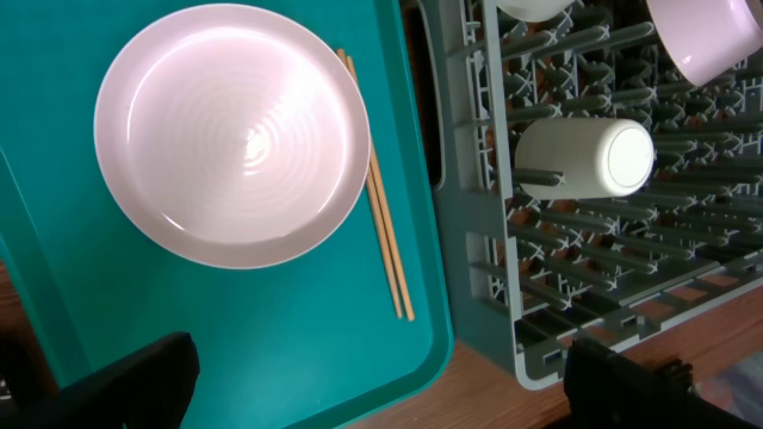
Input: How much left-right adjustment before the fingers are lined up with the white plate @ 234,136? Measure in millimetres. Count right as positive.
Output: -111
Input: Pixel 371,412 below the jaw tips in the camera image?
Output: yes
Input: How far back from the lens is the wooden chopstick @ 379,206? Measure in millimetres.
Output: 339
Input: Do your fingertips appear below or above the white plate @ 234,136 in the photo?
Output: below
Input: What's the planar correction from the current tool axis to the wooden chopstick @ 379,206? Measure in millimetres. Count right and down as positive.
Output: (-3, 70)
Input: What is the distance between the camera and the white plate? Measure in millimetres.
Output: 289
